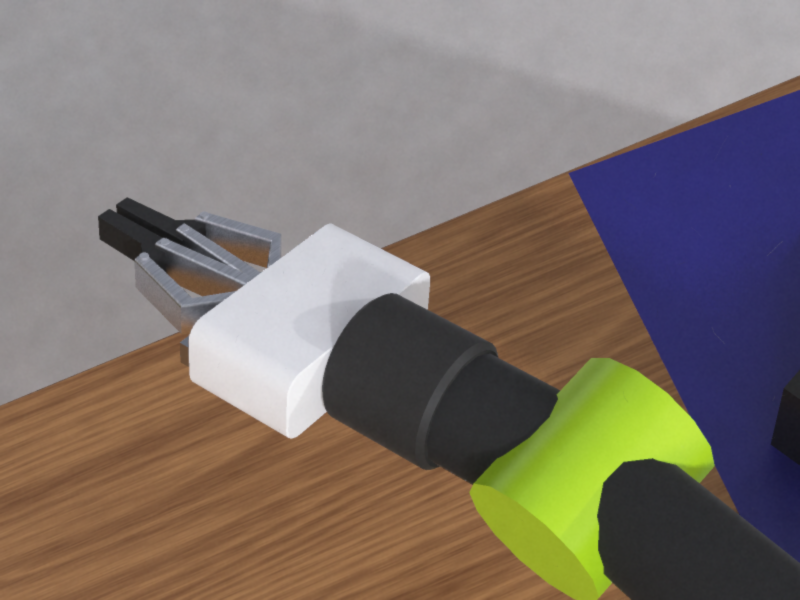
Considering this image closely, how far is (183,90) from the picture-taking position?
90.05 inches

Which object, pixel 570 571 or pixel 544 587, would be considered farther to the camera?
pixel 544 587

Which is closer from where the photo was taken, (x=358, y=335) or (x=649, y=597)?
(x=649, y=597)

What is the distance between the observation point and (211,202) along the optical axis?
7.208 ft

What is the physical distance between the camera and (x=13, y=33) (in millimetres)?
2362

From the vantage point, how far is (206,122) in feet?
7.41

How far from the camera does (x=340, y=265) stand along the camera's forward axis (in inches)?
32.93

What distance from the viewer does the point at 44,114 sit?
228.9 centimetres

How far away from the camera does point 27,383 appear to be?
6.871 feet

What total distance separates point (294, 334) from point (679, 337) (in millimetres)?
321

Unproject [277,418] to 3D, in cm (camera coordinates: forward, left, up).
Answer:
(78.9, 5.6, -5.4)

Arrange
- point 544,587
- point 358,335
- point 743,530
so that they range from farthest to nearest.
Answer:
point 544,587, point 358,335, point 743,530

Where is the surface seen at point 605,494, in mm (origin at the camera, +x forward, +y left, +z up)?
(723, -87, -82)

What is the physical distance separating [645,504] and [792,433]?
277 millimetres

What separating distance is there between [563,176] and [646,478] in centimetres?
40.5

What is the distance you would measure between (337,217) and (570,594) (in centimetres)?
143.0

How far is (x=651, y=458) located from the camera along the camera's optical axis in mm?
733

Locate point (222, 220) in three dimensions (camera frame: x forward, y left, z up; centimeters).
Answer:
(87.5, 9.1, 4.1)

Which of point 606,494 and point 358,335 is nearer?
point 606,494

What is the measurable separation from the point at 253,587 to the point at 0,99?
1469 mm

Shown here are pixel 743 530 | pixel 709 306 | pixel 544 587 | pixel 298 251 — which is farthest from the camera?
pixel 709 306

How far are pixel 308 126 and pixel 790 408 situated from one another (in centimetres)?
137.2

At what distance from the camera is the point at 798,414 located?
36.96 inches
